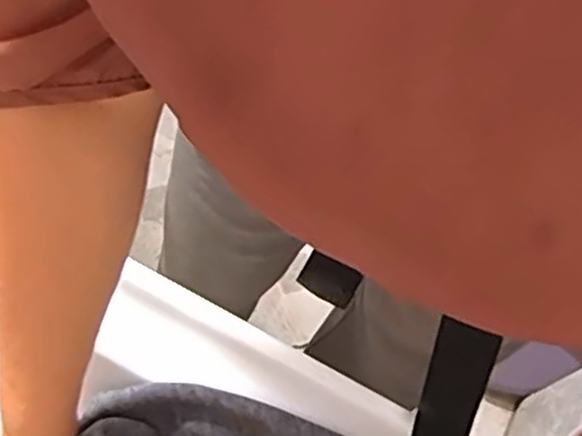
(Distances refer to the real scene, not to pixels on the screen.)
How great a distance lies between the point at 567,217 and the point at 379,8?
9.2 centimetres

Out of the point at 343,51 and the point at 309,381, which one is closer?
the point at 343,51

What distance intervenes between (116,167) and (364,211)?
0.430 ft

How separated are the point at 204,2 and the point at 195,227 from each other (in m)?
0.476

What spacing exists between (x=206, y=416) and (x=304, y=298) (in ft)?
2.944

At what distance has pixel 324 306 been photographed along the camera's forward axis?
4.409 ft

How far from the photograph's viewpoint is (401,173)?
27.1 centimetres

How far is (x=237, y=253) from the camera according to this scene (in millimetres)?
703

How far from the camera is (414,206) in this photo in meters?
0.277

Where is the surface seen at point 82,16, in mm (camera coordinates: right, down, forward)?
(-78, -75, 261)

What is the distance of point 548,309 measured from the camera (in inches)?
10.86

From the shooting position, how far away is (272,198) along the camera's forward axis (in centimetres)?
26.7

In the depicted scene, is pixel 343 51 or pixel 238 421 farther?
pixel 238 421

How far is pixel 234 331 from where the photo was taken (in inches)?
18.93

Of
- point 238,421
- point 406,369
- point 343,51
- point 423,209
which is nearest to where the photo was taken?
point 343,51

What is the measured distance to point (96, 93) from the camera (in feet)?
0.992

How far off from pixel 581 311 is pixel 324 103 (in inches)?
4.54

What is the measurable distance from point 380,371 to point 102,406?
502 millimetres

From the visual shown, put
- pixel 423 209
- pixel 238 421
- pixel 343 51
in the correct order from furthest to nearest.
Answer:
pixel 238 421 > pixel 423 209 > pixel 343 51

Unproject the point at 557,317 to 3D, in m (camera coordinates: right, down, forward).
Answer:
(0.094, 0.036, 0.275)

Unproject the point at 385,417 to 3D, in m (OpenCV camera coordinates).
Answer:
(0.059, 0.128, 0.467)

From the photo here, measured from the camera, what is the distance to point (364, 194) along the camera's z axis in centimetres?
27.5

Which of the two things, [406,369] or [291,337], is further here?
[291,337]
